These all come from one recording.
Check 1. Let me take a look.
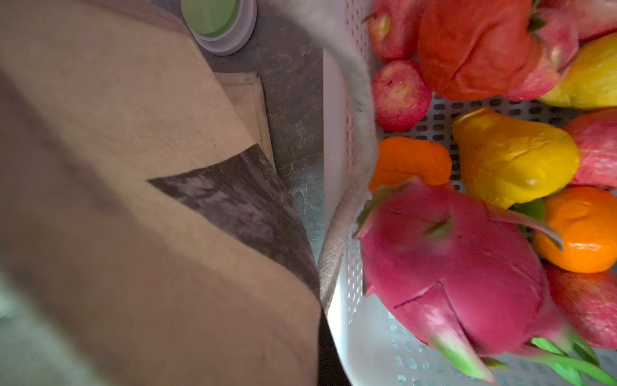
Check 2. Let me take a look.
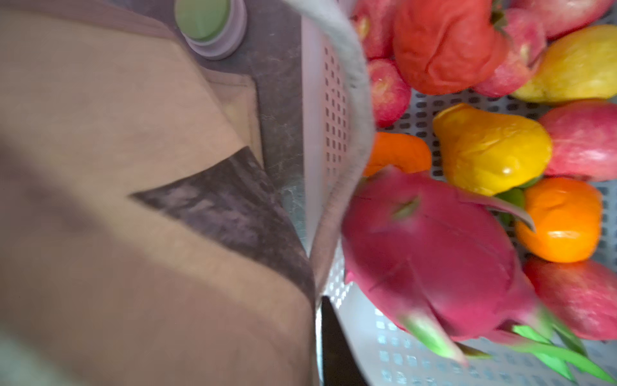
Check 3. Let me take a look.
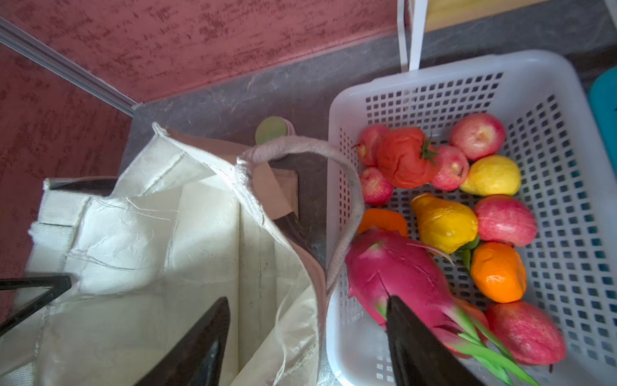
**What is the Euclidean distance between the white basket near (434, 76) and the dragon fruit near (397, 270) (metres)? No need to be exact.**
0.23

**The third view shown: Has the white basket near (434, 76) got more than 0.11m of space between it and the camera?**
yep

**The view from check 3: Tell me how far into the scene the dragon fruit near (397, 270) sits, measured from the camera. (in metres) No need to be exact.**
0.20

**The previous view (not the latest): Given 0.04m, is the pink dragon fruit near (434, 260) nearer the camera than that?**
nope

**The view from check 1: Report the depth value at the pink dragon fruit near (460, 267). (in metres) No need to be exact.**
0.10

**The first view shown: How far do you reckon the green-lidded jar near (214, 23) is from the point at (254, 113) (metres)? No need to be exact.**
0.10

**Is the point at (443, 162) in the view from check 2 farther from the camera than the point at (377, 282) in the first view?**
yep

